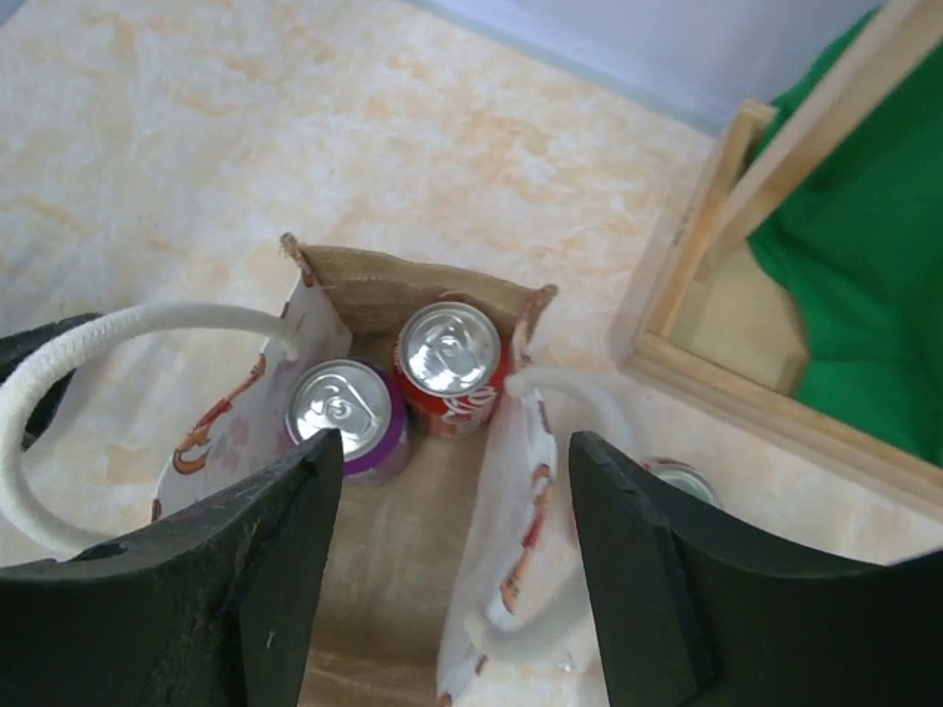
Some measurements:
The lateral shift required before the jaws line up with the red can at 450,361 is 0.3 in left.
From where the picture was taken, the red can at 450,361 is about 12.1 in away.
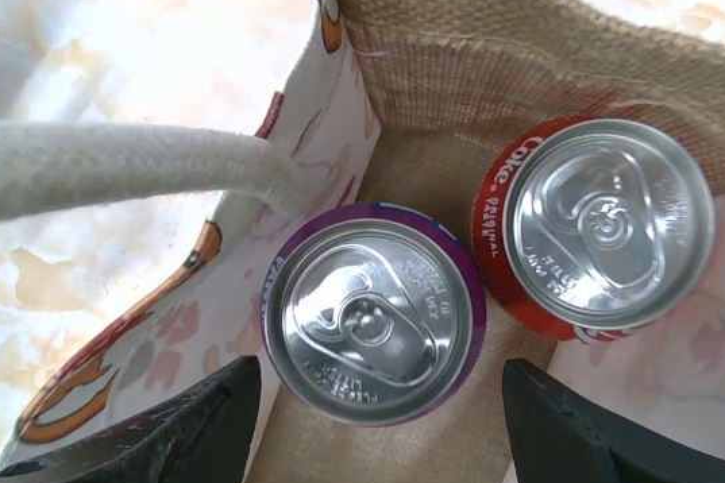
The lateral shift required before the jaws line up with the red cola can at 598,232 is 2.2 in right.
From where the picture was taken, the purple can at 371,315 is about 5.3 in away.
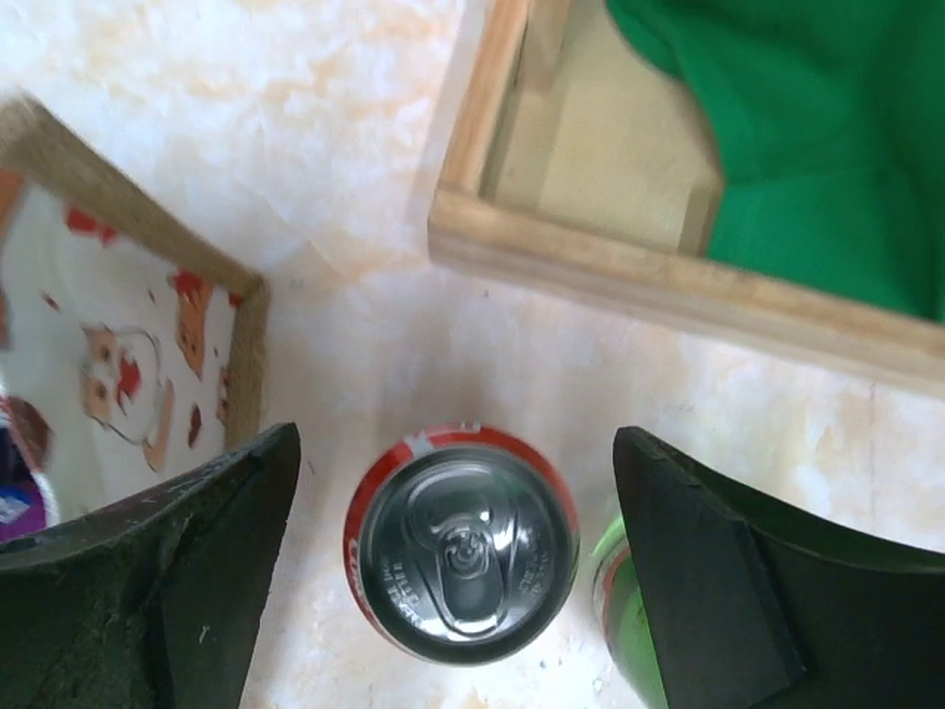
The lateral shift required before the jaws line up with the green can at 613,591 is 2.2 in right.
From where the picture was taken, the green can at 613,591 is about 8.5 in away.
